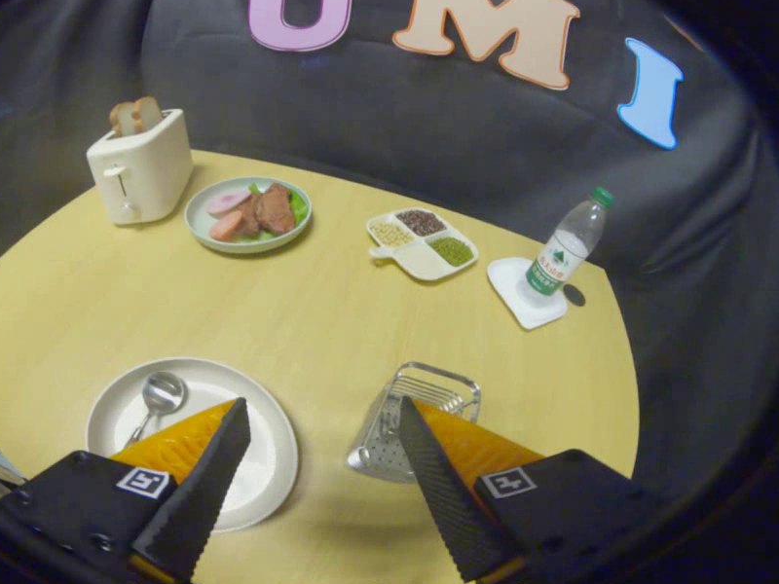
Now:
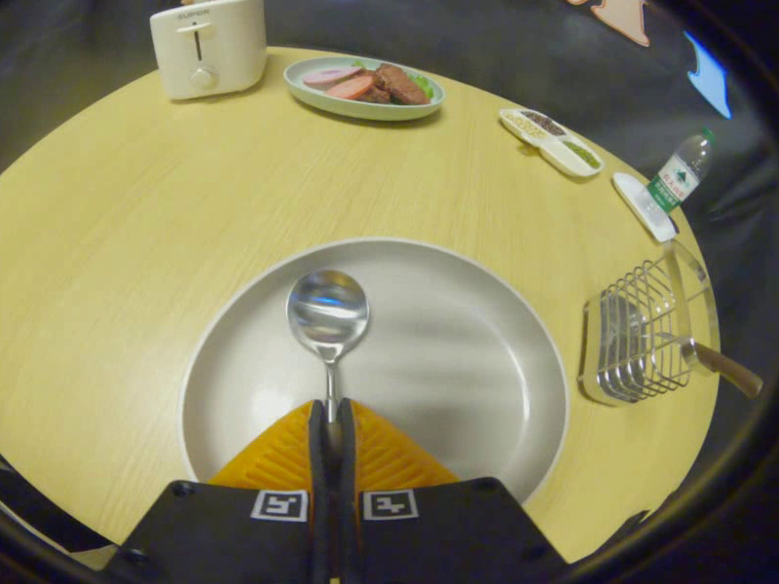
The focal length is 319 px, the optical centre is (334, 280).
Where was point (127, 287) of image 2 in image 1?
[75, 371]
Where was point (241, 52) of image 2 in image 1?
[156, 187]
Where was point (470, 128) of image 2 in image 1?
[329, 247]
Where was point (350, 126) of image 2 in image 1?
[224, 259]
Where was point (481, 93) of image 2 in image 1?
[371, 194]
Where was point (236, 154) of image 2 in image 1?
[142, 285]
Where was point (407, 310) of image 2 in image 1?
[207, 404]
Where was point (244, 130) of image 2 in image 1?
[153, 263]
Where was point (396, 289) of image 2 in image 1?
[204, 390]
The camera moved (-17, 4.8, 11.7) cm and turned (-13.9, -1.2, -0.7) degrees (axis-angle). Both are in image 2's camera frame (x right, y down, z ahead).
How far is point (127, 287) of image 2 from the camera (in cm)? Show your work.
In image 1: (75, 371)
Lens distortion: too large to triangulate
Depth by eye ≈ 20.1 cm
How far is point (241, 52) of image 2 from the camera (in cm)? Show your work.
In image 1: (156, 187)
Lens distortion: too large to triangulate
Depth by eye ≈ 28.2 cm
